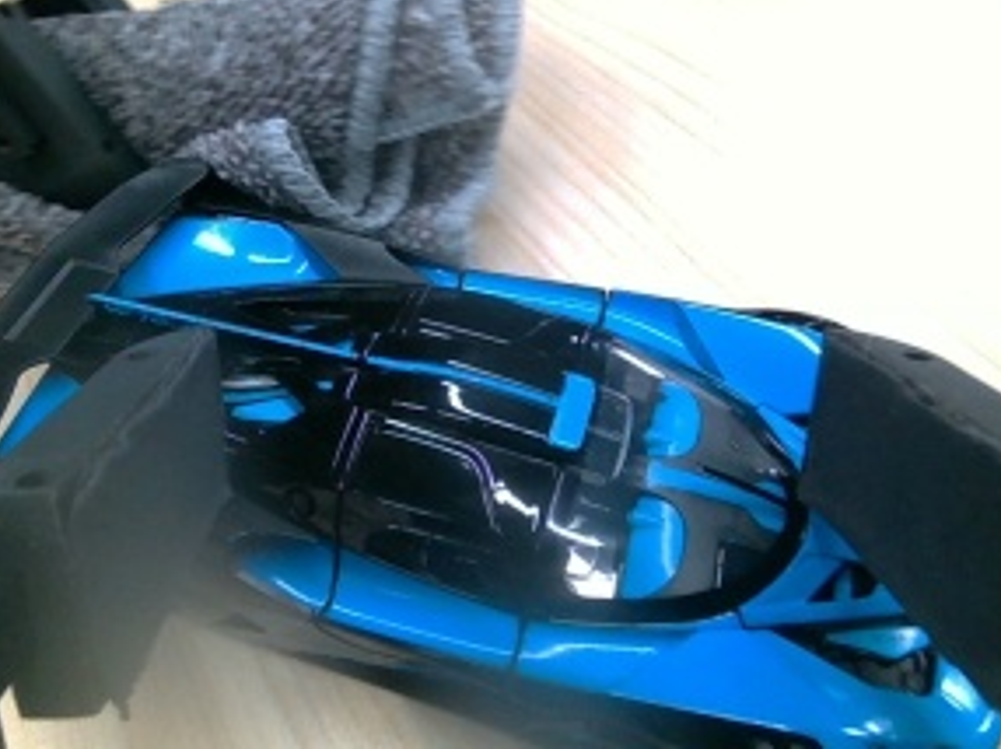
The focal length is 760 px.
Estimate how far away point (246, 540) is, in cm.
9.9
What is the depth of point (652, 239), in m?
0.161
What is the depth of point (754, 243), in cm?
15.8
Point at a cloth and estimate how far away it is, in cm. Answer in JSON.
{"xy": [320, 75], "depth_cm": 12.9}
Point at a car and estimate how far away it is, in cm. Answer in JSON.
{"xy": [516, 519], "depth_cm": 9.3}
